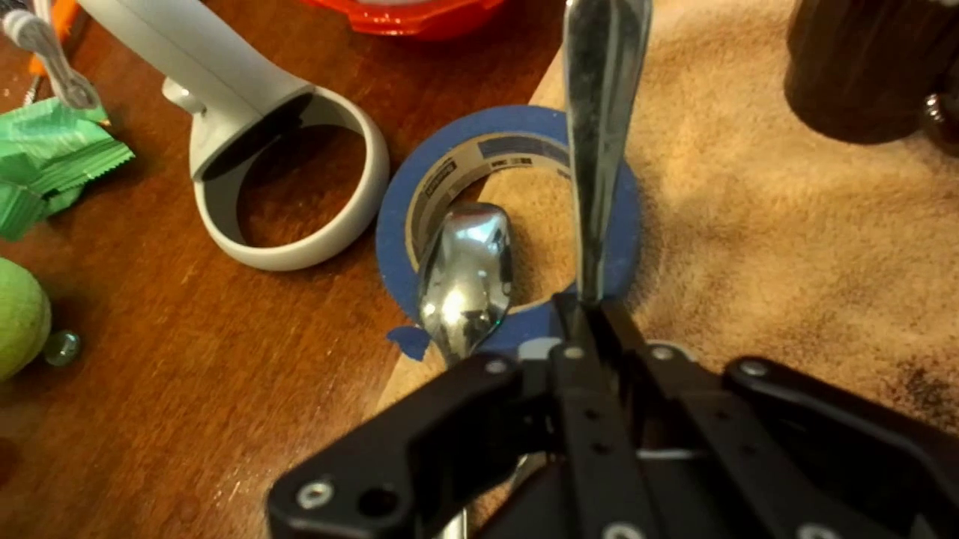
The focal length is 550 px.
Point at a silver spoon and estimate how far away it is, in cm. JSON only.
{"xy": [467, 260], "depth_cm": 21.9}
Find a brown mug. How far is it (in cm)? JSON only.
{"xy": [873, 47], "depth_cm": 18.1}
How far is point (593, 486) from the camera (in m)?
0.078
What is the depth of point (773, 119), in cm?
23.8
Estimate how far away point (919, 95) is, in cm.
19.0
